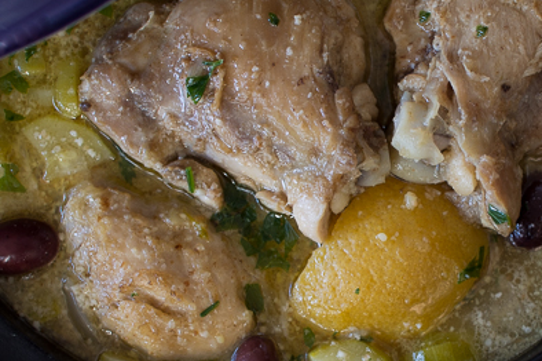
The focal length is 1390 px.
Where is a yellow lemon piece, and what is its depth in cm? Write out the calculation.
Position in the image: (391, 263)
Edges: (296, 310), (473, 225)
Apparent span = √((473 − 296)² + (310 − 225)²) = 196 px
True span ≈ 6.3 cm
Depth = focal length × true span / apparent span = 1390 × 6.3 / 196 = 44.7 cm
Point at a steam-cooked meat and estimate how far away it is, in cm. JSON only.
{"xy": [512, 42], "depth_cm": 44.1}
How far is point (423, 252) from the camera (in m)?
0.441
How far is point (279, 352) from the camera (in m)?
0.456
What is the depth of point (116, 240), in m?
0.439
